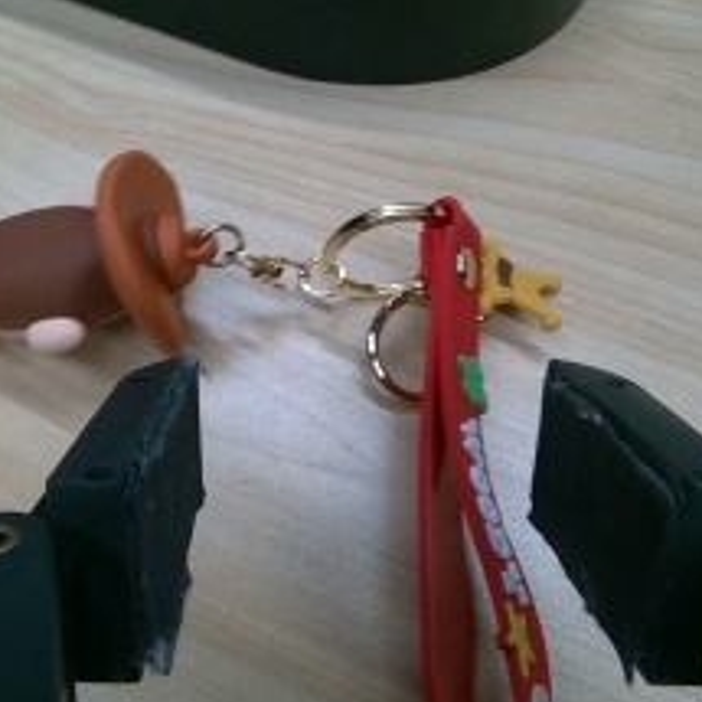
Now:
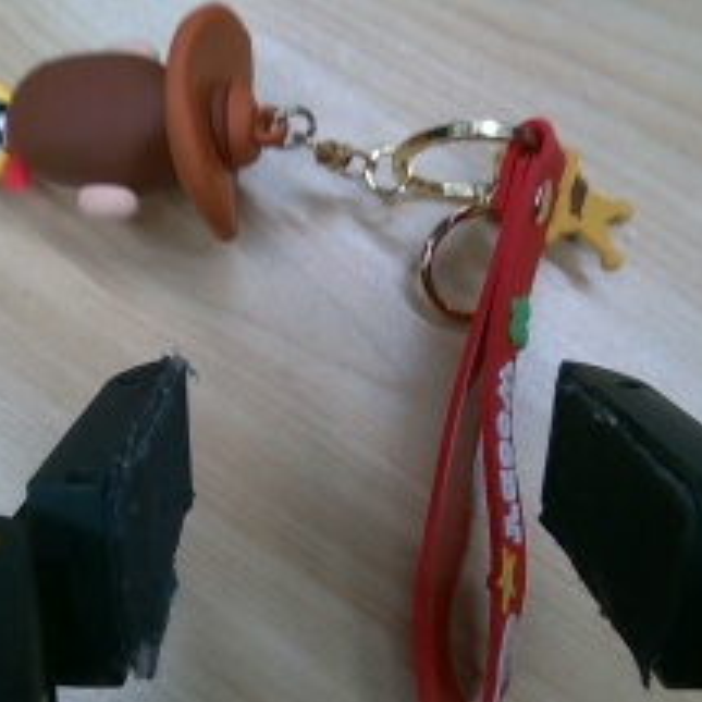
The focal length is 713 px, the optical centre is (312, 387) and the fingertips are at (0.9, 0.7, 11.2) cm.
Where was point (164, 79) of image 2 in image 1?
[98, 218]
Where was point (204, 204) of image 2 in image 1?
[146, 317]
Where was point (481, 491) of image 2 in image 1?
[473, 555]
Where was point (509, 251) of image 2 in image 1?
[444, 312]
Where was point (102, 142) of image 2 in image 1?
[45, 278]
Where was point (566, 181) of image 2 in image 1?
[489, 257]
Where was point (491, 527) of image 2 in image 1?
[490, 585]
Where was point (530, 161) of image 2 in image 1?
[444, 231]
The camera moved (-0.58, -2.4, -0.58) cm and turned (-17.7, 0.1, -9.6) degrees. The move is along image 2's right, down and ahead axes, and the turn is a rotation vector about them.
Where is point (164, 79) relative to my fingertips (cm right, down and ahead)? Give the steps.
In image 1: (98, 218)
Lens distortion: small
Without the rotation = (98, 218) rotated by (17.7, -0.1, 9.6) degrees = (122, -82)
Parallax in y = -82 − 79 = -161 px
Pixels from centre = -82 − 387 = -469 px
Depth = (focal length × move down − pixels from centre × move ahead) ÷ parallax = (713 × (-2.4) − (-469) × (-0.58)) ÷ (-161) = (-1711.2 − 272.02) ÷ (-161) = -1983.22 ÷ (-161) = 12.3 cm
Right of the camera = (x − centre x) × depth ÷ focal length = (164 − 312) × 12.3 ÷ 713 = -2.6 cm
Down from the camera = (y − centre y) × depth ÷ focal length = (79 − 387) × 12.3 ÷ 713 = -5.3 cm
Offset = (right, down, depth) − fingertips = (-2.6, -5.3, 12.3) − (0.9, 0.7, 11.2) = (-3.5, -6.0, 1.1) cm
Would closing now pinch that exact spot? no
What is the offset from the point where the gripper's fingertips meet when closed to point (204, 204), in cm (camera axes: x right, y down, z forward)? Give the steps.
In image 1: (146, 317)
Lens distortion: small
Without the rotation = (146, 317) rotated by (17.7, -0.1, 9.6) degrees = (165, 50)
Parallax in y = 50 − 204 = -154 px
Pixels from centre = 50 − 387 = -337 px
Depth = (focal length × move down − pixels from centre × move ahead) ÷ parallax = (713 × (-2.4) − (-337) × (-0.58)) ÷ (-154) = (-1711.2 − 195.46) ÷ (-154) = -1906.66 ÷ (-154) = 12.4 cm
Right of the camera = (x − centre x) × depth ÷ focal length = (204 − 312) × 12.4 ÷ 713 = -1.9 cm
Down from the camera = (y − centre y) × depth ÷ focal length = (204 − 387) × 12.4 ÷ 713 = -3.2 cm
Offset = (right, down, depth) − fingertips = (-1.9, -3.2, 12.4) − (0.9, 0.7, 11.2) = (-2.8, -3.9, 1.2) cm
Would closing now pinch that exact spot? no
